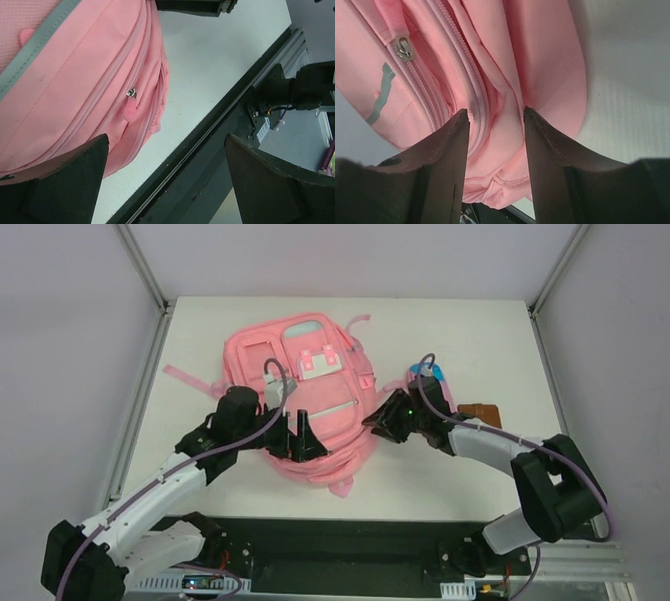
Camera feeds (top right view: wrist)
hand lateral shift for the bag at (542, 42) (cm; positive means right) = 2.7
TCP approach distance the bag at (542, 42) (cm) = 2.4
